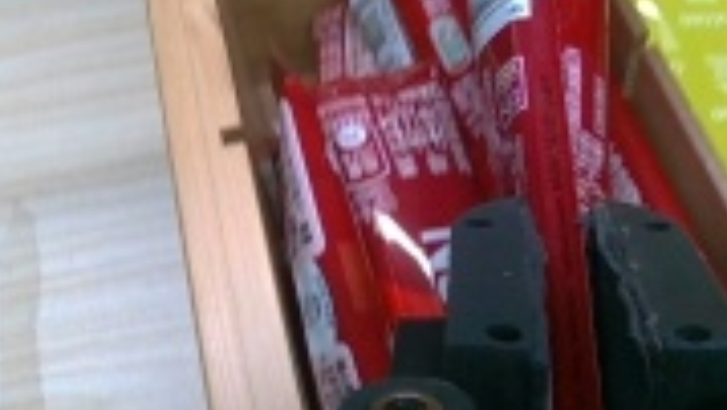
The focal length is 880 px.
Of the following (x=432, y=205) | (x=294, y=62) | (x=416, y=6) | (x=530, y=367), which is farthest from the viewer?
(x=294, y=62)

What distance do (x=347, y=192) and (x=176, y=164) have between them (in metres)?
0.028

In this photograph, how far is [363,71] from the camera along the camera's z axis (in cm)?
18.9

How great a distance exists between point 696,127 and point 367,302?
0.197ft

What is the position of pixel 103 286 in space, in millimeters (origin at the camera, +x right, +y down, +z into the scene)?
(-60, 19, 218)

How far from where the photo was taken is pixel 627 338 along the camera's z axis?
0.264 ft

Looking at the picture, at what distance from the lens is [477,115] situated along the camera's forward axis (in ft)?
0.463

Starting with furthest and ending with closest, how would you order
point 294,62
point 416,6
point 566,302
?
point 294,62, point 416,6, point 566,302

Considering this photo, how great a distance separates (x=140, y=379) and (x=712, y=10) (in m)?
0.150

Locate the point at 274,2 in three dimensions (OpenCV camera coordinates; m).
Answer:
(-0.020, -0.047, 0.209)

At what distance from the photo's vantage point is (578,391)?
91 mm

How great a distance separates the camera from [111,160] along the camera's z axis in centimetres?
23.8

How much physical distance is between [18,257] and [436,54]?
12.1 cm

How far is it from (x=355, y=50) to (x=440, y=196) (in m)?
0.064

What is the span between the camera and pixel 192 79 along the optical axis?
0.498 ft

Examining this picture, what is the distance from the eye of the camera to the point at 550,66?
110 mm

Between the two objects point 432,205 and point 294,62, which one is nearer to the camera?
point 432,205

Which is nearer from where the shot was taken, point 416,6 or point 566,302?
point 566,302

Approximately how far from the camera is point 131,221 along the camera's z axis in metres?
0.227

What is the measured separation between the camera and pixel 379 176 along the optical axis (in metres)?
0.140

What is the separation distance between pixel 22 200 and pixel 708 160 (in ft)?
0.564

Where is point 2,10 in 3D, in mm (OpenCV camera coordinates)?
(-103, -56, 273)

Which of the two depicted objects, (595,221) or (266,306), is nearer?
(595,221)
